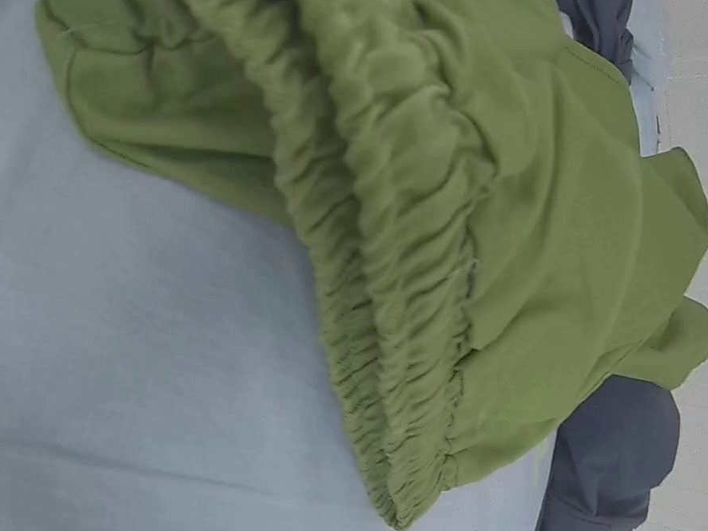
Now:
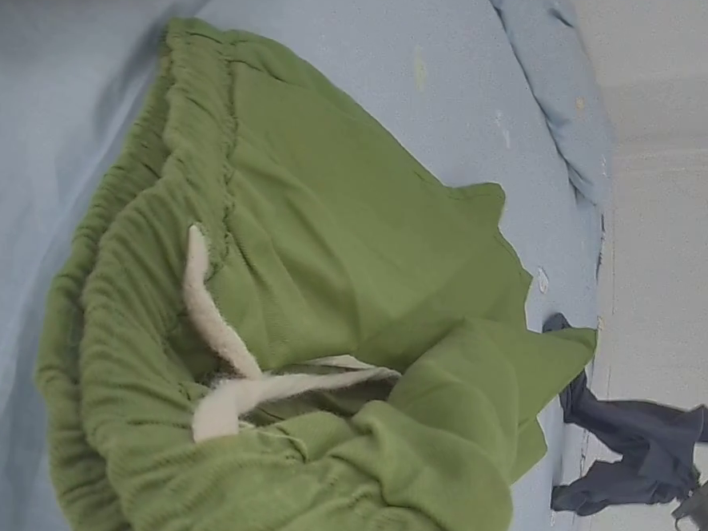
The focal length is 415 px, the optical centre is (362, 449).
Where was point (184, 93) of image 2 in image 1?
out of view
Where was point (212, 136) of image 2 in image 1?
out of view
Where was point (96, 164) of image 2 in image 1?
out of view
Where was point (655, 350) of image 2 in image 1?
out of view
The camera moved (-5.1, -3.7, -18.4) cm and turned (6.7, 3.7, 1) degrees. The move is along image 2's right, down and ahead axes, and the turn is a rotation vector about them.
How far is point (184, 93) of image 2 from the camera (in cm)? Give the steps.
Match in image 1: out of view, so can't triangulate
Depth ~ 11.4 cm
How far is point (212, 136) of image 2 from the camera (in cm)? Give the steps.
Match in image 1: out of view, so can't triangulate
Depth ~ 12.4 cm
